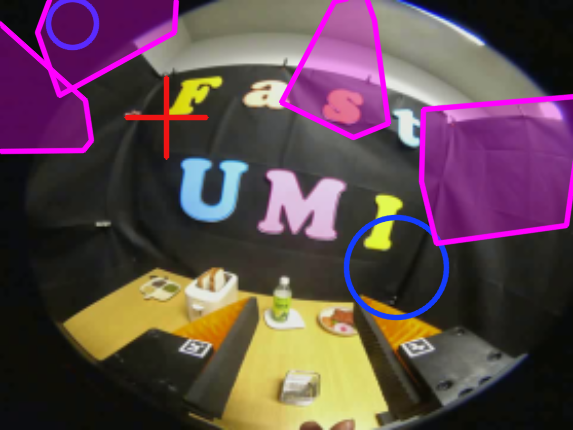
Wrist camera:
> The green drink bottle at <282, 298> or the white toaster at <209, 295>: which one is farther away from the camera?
The green drink bottle, by depth.
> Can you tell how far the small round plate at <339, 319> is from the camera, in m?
0.591 m or so.
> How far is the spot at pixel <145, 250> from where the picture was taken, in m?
Roughly 0.928 m from the viewpoint.
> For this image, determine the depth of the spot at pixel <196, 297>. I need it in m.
It's roughly 0.487 m from the lens.
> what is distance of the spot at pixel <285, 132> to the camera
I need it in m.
Roughly 0.859 m from the viewpoint.
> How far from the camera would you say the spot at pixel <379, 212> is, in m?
About 0.856 m from the camera.
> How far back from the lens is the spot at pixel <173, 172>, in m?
Roughly 0.896 m.
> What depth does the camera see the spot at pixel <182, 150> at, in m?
0.890 m.
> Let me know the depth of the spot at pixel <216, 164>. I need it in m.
Roughly 0.881 m.
